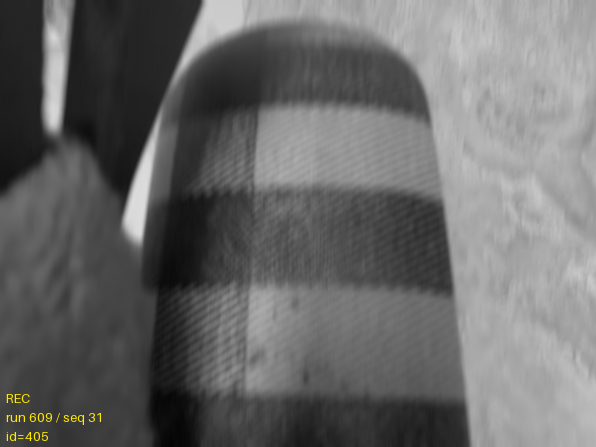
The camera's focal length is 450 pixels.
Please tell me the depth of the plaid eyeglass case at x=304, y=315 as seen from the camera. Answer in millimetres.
70 mm
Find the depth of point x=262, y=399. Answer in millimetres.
65 mm
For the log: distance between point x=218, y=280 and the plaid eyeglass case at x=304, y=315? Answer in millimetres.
15 mm
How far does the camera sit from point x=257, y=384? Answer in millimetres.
66 mm
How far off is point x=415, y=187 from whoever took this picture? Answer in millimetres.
82 mm
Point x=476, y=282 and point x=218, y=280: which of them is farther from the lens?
Point x=476, y=282
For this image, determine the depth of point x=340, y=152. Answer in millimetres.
82 mm
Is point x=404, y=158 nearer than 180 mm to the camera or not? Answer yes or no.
Yes
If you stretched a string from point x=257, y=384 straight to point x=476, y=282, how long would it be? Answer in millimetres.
240 mm
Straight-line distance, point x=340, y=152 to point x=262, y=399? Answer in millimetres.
42 mm
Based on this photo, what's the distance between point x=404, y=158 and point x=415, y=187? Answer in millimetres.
6 mm
